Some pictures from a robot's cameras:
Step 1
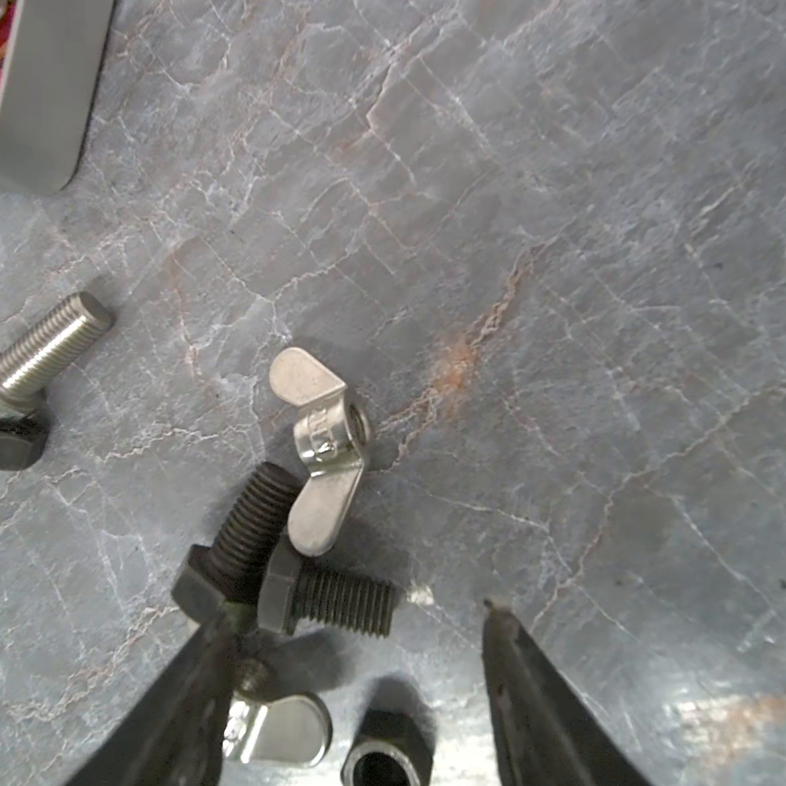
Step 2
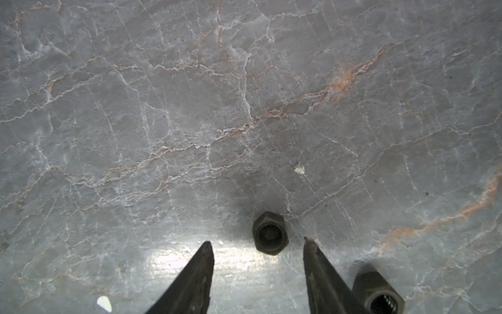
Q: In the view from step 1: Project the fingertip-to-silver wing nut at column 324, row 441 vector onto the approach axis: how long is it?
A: 0.036 m
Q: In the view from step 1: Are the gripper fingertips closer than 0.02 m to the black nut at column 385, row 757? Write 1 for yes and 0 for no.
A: 0
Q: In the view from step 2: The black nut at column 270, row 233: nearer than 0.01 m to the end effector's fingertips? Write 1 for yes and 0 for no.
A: 0
